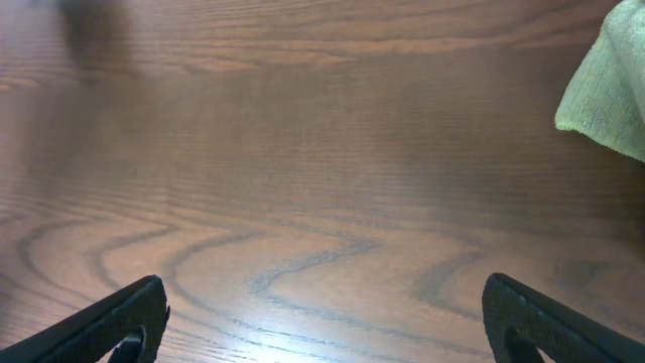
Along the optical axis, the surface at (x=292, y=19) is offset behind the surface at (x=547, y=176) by 0.11 meters.
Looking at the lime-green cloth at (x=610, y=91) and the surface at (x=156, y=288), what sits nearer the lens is the surface at (x=156, y=288).
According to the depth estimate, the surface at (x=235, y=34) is 0.38 meters from the camera.
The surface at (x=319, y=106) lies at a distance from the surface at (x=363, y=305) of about 0.18 meters.
